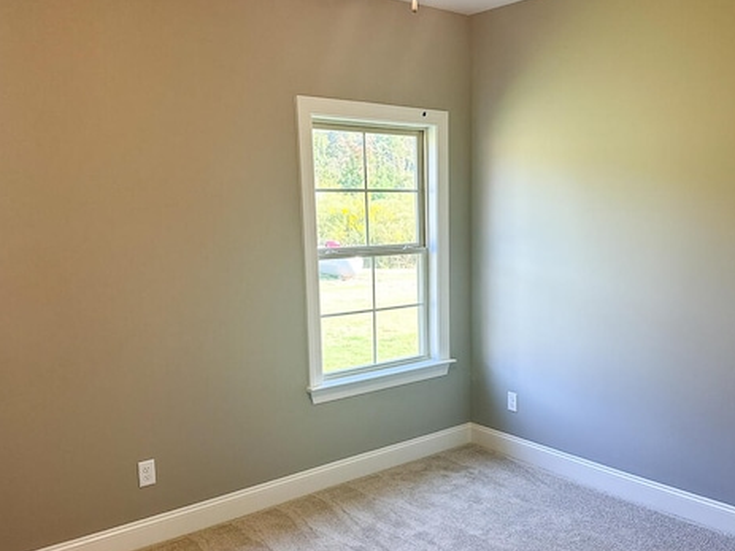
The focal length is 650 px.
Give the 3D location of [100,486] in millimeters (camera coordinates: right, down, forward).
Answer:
(-1147, 914, 2870)

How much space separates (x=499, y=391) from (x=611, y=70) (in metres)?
1.92

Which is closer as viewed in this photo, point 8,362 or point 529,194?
point 8,362

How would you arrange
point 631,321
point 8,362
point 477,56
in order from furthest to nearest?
point 477,56
point 631,321
point 8,362

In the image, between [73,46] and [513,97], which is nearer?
[73,46]

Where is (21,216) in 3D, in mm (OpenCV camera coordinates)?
(-1331, -223, 2653)

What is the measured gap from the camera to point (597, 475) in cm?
337

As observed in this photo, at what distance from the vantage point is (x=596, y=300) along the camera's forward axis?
11.0 feet

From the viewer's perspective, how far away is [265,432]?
3.31m

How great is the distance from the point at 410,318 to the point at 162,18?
6.61 feet

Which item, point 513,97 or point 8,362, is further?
point 513,97

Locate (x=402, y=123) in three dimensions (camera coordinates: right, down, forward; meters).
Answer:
(0.20, -0.84, 3.65)

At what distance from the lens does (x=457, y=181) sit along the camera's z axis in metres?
3.94

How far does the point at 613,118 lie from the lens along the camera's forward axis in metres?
3.21

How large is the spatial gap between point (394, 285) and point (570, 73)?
148cm

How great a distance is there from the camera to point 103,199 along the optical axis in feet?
9.23

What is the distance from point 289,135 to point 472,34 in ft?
4.59

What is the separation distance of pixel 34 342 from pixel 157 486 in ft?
2.78

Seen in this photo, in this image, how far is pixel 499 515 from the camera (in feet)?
10.2

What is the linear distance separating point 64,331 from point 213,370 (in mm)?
668

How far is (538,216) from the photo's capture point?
361 cm

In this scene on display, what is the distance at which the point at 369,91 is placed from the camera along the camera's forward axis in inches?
138

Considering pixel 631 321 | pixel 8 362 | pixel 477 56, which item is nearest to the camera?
pixel 8 362
